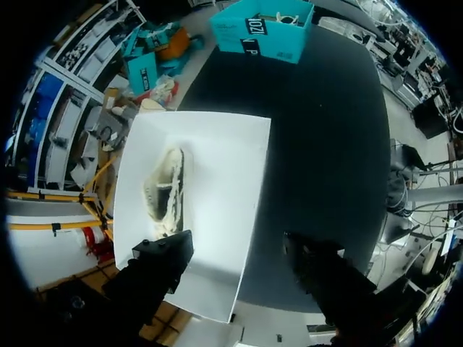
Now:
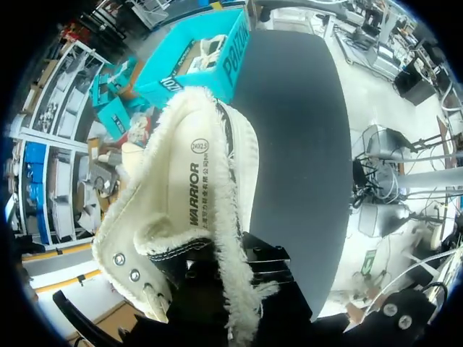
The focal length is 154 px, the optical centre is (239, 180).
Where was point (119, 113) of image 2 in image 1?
[150, 68]
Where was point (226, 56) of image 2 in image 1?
[307, 26]
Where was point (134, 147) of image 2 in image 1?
[155, 105]
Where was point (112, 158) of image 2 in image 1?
[127, 112]
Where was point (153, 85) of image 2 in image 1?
[238, 21]
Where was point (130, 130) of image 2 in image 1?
[154, 89]
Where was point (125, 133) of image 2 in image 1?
[148, 90]
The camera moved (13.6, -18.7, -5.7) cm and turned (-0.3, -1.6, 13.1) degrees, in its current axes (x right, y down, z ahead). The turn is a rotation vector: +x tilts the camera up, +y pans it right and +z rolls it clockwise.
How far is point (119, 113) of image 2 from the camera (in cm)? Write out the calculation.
Same point in image 1: (150, 68)
Lens distortion: too large to triangulate
Estimated depth ≈ 102.9 cm
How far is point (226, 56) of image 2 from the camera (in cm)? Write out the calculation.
Same point in image 1: (307, 26)
Lens distortion: too large to triangulate
Estimated depth ≈ 29.3 cm
